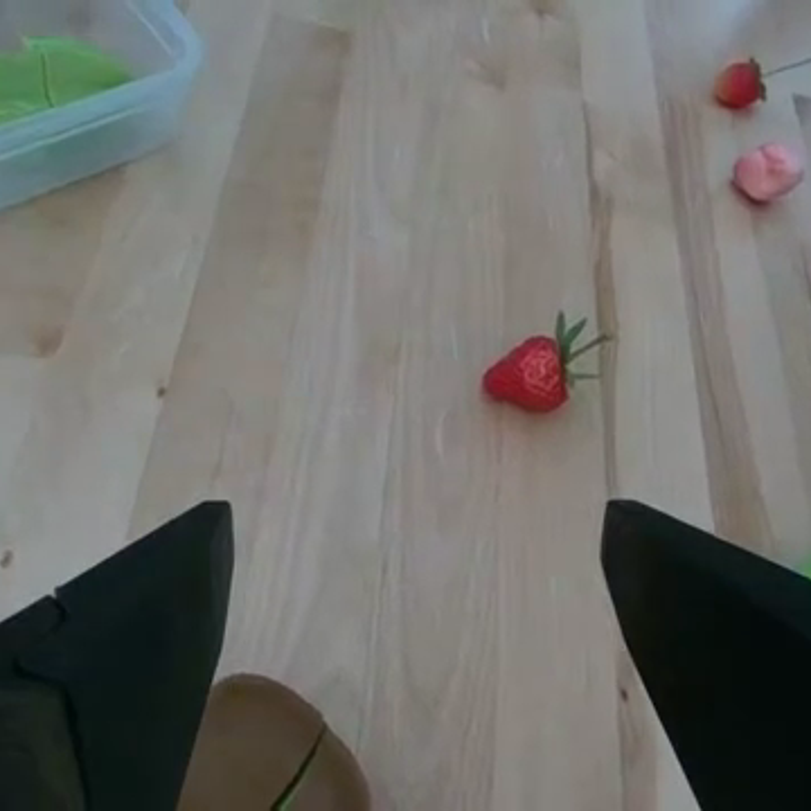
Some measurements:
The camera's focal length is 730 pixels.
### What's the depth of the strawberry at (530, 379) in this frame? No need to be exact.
Roughly 30 cm.

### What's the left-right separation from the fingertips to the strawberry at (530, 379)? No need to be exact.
6 cm to the right, roughly.

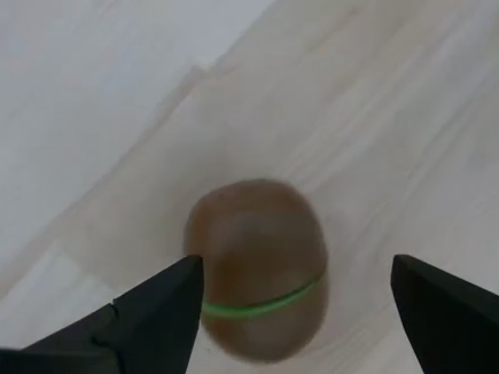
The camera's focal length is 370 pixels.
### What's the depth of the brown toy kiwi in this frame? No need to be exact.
Roughly 12 cm.

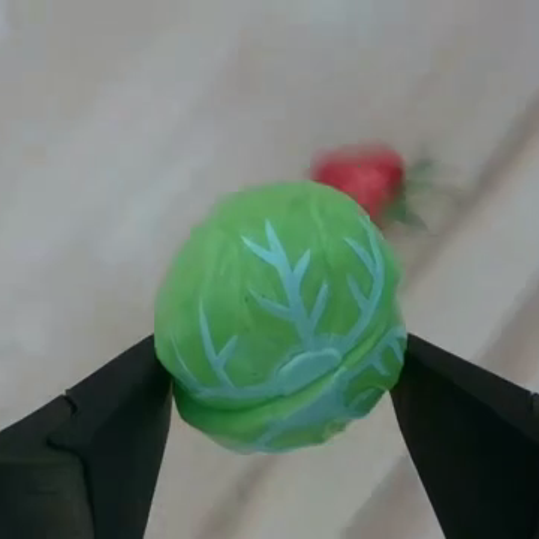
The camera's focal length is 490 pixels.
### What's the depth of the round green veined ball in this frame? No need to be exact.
Roughly 8 cm.

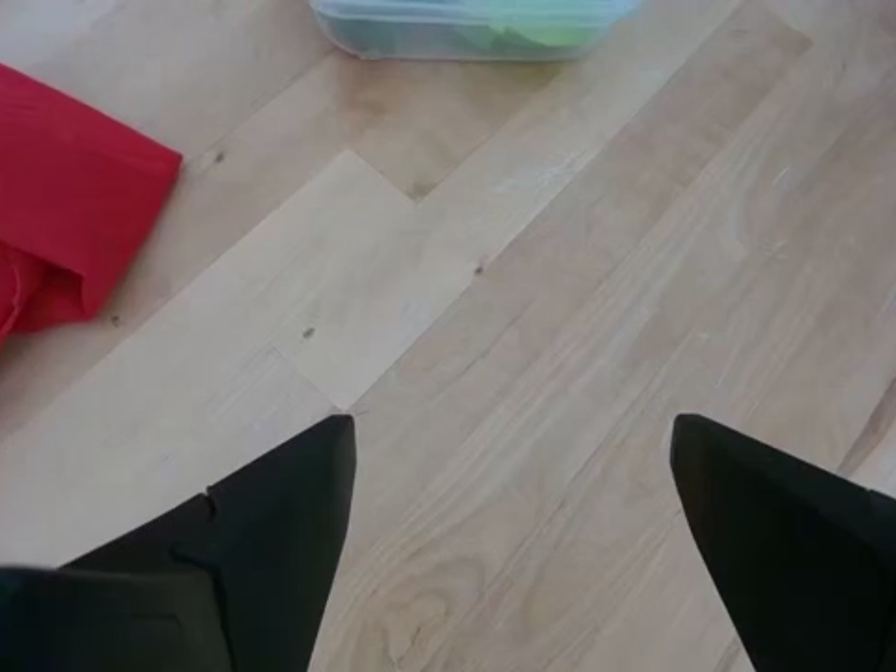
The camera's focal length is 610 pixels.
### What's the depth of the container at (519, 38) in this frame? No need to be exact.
Roughly 30 cm.

